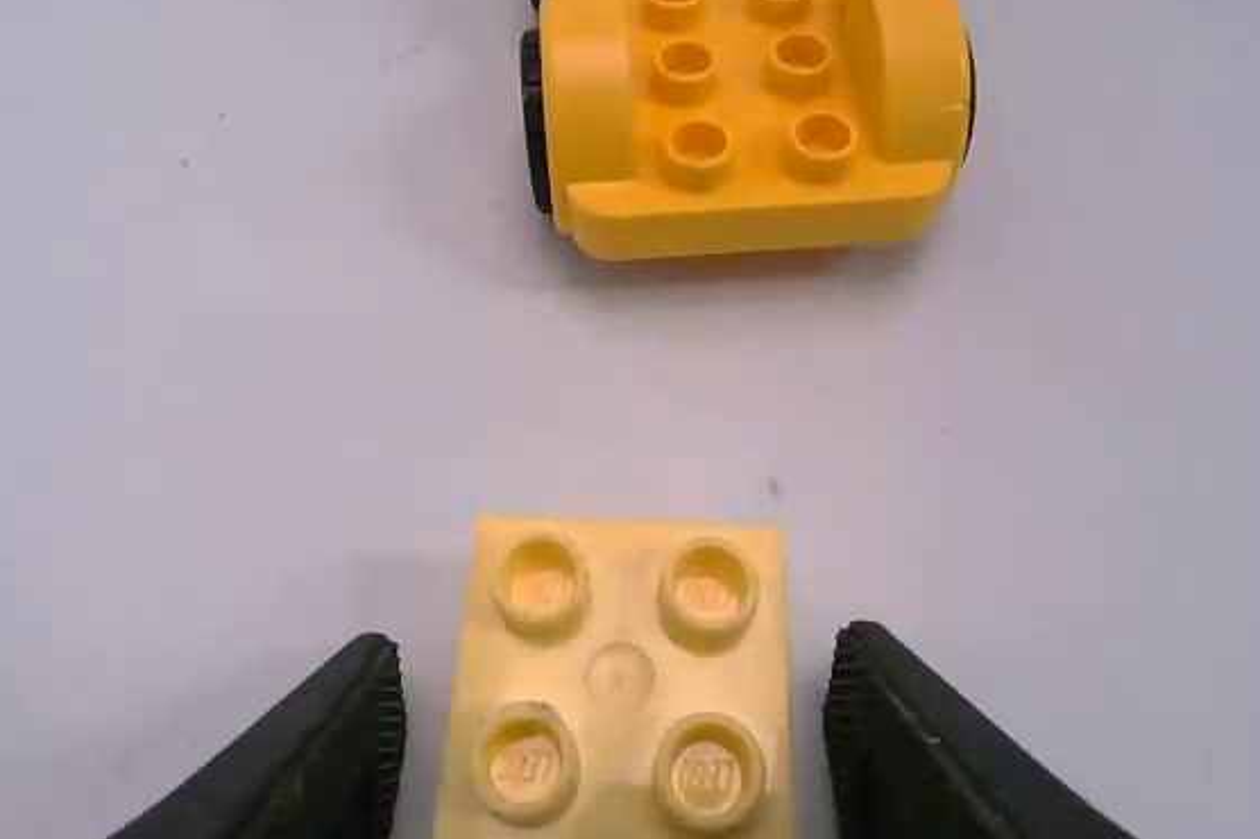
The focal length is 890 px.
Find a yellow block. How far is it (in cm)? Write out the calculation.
Pixel: (619, 747)
Edge pixels: (454, 706), (789, 706)
Size in pixels = 789 - 454 = 335 px
Actual size ≈ 3.1 cm
Depth = focal length × actual size / size in pixels = 890 × 3.1 / 335 = 8.2 cm
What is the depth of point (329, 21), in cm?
16.6
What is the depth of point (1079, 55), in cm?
15.5
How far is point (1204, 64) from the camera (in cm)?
15.4
